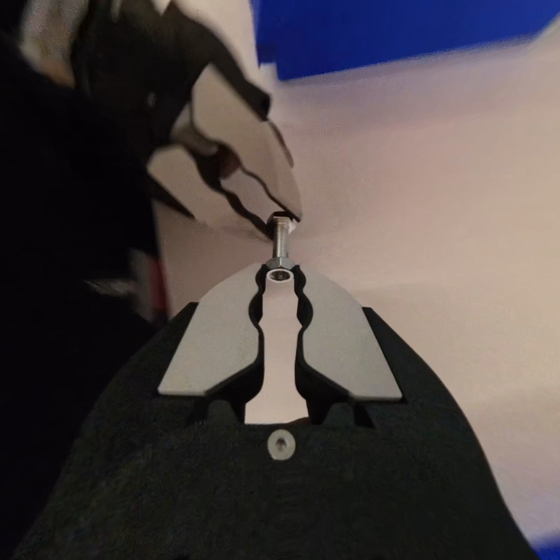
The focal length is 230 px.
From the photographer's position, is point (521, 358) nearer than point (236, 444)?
No

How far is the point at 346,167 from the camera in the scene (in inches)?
9.87

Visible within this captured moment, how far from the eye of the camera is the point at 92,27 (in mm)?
123

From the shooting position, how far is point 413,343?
0.238 meters

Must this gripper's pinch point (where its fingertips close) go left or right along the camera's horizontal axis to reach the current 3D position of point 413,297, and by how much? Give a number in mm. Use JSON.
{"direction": "right", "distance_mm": 137}

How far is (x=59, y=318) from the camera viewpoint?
6.70 inches

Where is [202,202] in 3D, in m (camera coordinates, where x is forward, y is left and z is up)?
(0.146, 0.048, 0.048)

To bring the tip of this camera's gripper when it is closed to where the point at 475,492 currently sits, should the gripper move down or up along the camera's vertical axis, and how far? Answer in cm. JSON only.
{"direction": "down", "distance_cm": 5.2}

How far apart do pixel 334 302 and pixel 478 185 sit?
25.3cm

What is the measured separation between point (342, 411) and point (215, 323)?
4.9cm

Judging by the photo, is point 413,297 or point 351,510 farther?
point 413,297

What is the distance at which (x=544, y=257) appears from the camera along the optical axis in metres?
0.229

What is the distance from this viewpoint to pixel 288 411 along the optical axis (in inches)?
9.82

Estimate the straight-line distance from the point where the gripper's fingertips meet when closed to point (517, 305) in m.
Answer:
0.250

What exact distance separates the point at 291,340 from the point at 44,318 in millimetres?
200

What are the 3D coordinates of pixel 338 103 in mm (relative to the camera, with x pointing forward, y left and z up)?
(253, -63, 190)

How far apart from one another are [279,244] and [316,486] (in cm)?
11.7

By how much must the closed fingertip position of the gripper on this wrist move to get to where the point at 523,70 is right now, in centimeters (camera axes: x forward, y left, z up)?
(9.4, -24.6, 20.0)

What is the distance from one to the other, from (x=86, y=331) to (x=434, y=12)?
388mm

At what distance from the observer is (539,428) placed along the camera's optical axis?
0.728 ft

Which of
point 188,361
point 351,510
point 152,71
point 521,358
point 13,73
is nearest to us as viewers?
point 351,510

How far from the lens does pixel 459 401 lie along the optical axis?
0.231m

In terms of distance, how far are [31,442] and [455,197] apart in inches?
15.36

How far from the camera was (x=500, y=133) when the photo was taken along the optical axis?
237 mm

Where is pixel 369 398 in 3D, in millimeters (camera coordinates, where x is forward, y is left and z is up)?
(61, -23, -31)

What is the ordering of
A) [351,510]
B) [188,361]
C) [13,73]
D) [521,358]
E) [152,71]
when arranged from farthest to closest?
1. [521,358]
2. [13,73]
3. [152,71]
4. [188,361]
5. [351,510]

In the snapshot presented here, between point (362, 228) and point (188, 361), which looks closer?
point (188, 361)
